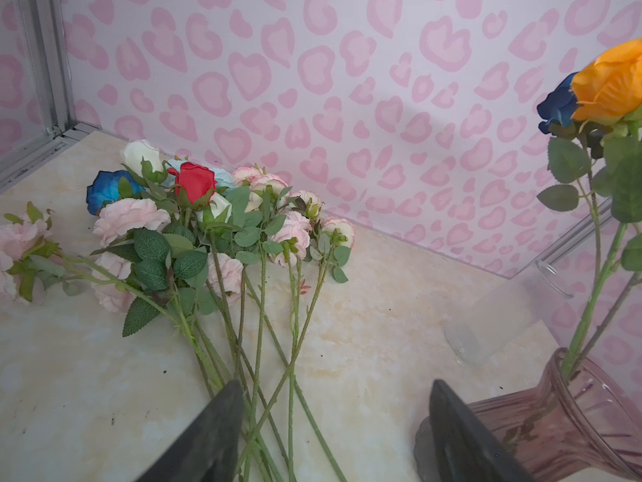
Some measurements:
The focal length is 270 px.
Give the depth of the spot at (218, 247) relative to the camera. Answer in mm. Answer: 410 mm.
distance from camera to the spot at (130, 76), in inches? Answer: 19 in.
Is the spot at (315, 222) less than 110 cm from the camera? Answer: Yes.
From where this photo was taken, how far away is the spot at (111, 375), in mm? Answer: 283 mm.
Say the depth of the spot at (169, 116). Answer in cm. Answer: 53 cm.
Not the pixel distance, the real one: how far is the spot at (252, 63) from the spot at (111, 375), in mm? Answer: 471 mm.
